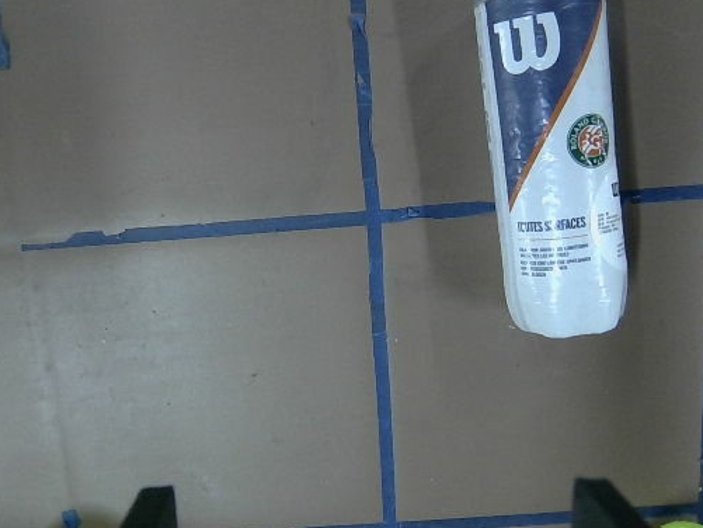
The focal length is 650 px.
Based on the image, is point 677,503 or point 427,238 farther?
point 677,503

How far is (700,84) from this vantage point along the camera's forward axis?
44.0 cm

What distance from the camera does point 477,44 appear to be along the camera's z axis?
0.432 meters

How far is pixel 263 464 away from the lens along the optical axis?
48.6cm

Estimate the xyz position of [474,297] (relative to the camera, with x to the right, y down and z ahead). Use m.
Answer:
(0.088, 0.023, 0.465)

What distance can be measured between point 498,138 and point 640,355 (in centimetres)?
20.3

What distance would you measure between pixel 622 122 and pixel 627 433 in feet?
0.739

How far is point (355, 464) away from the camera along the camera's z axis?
1.600ft

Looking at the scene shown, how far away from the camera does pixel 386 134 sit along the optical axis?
0.442 m

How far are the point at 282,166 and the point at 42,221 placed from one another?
17.4 cm

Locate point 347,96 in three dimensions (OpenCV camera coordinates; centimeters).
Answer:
(-0.3, -11.3, 43.6)

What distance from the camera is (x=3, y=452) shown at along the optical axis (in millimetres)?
480

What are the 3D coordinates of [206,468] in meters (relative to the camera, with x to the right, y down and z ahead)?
(-0.109, 0.154, 0.486)

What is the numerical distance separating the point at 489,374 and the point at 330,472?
0.457 ft

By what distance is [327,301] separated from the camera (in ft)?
1.519

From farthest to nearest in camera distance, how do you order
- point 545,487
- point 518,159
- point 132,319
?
point 545,487 → point 132,319 → point 518,159

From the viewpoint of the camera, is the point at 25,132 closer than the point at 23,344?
Yes

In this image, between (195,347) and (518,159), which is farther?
(195,347)

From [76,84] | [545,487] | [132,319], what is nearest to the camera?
[76,84]

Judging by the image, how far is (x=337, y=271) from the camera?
1.506 ft

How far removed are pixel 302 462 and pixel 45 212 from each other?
259 mm

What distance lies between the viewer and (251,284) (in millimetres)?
459

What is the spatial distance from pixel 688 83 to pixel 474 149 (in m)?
0.147
